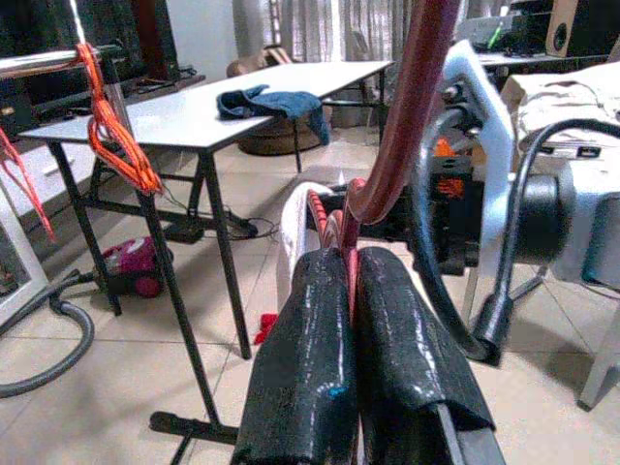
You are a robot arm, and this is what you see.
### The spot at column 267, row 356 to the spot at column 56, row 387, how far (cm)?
132.9 centimetres

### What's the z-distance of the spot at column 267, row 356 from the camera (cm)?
6.6 centimetres

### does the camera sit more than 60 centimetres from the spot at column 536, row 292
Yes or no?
Yes

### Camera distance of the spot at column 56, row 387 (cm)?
110.6 centimetres

